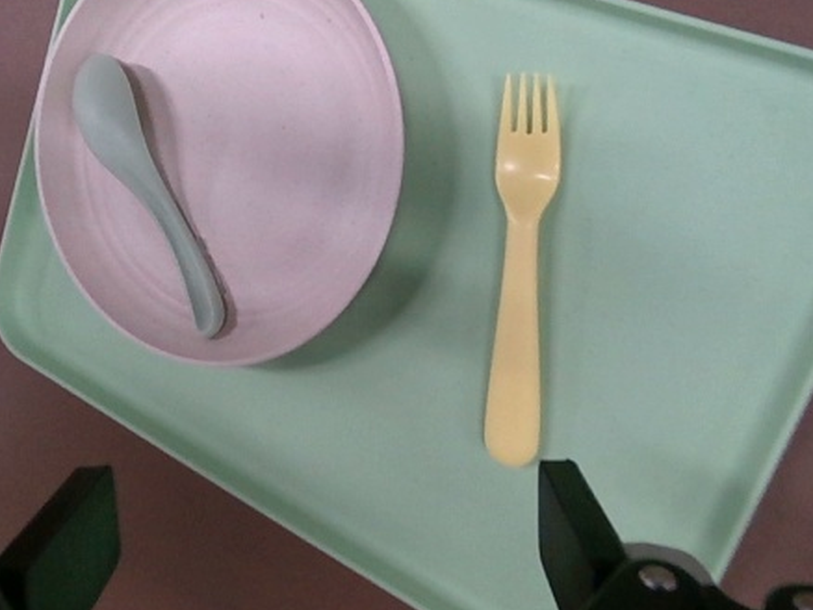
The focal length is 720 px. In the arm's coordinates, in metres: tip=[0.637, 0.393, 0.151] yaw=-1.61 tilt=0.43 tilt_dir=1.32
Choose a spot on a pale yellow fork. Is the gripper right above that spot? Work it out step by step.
Pale yellow fork: at (526, 152)
Going straight down, the gripper lands at: (489, 346)
Gap right in the picture ≈ 0.015 m
Gap up in the picture ≈ 0.079 m
Picture right, in the arm's axes = (cos(yaw), sin(yaw)) = (cos(-1.61), sin(-1.61)) = (-0.039, -0.999)
Picture up, in the arm's axes = (-sin(yaw), cos(yaw)) = (0.999, -0.039)
Move = gap right × picture right + gap up × picture up = 0.015 × (-0.039, -0.999) + 0.079 × (0.999, -0.039) = (0.078, -0.018) m
Target = tip + move = (0.637, 0.393) + (0.078, -0.018) = (0.715, 0.375) m
Length of the move = √(0.078² + (-0.018)²) = 0.080 m
Lined up (within 0.02 m)? 0.080 ≥ 0.02, so no
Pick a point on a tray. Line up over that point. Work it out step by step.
Tray: at (739, 177)
Going straight down, the gripper lands at: (489, 346)
Gap right in the picture ≈ 0.092 m
Gap up in the picture ≈ 0.068 m
Picture right, in the arm's axes = (cos(yaw), sin(yaw)) = (cos(-1.61), sin(-1.61)) = (-0.039, -0.999)
Picture up, in the arm's axes = (-sin(yaw), cos(yaw)) = (0.999, -0.039)
Move = gap right × picture right + gap up × picture up = 0.092 × (-0.039, -0.999) + 0.068 × (0.999, -0.039) = (0.064, -0.095) m
Target = tip + move = (0.637, 0.393) + (0.064, -0.095) = (0.701, 0.298) m
Length of the move = √(0.064² + (-0.095)²) = 0.115 m
Lined up to begin with (within 0.02 m)? 0.115 ≥ 0.02, so no
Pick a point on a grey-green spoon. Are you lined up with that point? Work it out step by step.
Grey-green spoon: at (104, 102)
Going straight down, the gripper lands at: (489, 346)
Gap right in the picture ≈ -0.188 m
Gap up in the picture ≈ 0.109 m
Picture right, in the arm's axes = (cos(yaw), sin(yaw)) = (cos(-1.61), sin(-1.61)) = (-0.039, -0.999)
Picture up, in the arm's axes = (-sin(yaw), cos(yaw)) = (0.999, -0.039)
Move = gap right × picture right + gap up × picture up = -0.188 × (-0.039, -0.999) + 0.109 × (0.999, -0.039) = (0.116, 0.184) m
Target = tip + move = (0.637, 0.393) + (0.116, 0.184) = (0.753, 0.577) m
Length of the move = √(0.116² + 0.184²) = 0.218 m
Lined up (within 0.02 m)? 0.218 ≥ 0.02, so no
